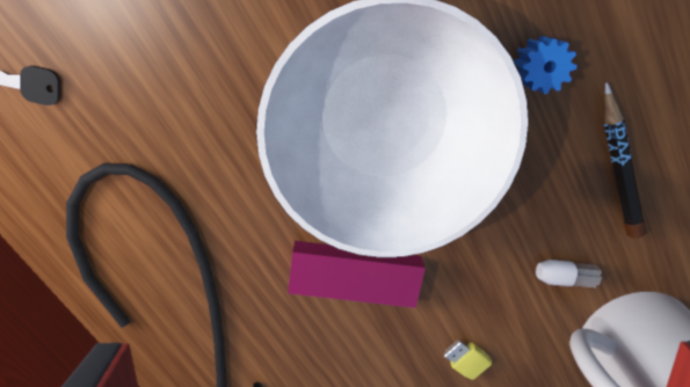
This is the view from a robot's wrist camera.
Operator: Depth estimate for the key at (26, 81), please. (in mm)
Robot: 253
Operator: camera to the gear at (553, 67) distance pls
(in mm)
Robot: 244
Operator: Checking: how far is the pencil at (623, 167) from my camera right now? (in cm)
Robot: 26.8
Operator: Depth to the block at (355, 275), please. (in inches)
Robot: 11.3
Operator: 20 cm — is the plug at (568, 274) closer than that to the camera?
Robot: no
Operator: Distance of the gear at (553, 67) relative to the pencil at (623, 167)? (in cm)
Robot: 7.1
